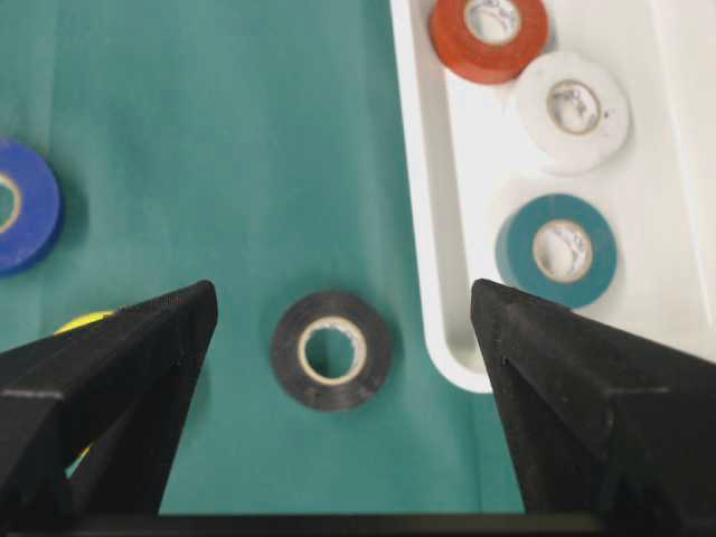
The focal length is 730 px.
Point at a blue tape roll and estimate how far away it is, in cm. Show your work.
Location: (518, 267)
Edge pixels: (503, 226), (614, 269)
Span in the image = √((614 - 503)² + (269 - 226)²) = 119 px
Actual span ≈ 7.1 cm
Distance from the camera = focal length · actual span / span in the image = 730 · 7.1 / 119 = 43.6 cm
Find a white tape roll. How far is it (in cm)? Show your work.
Location: (567, 109)
Edge pixels: (506, 112), (629, 112)
Span in the image = 629 - 506 = 123 px
Actual span ≈ 7.8 cm
Distance from the camera = focal length · actual span / span in the image = 730 · 7.8 / 123 = 46.3 cm
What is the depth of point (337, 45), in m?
0.445
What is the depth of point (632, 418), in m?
0.086
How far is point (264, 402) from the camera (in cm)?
39.7
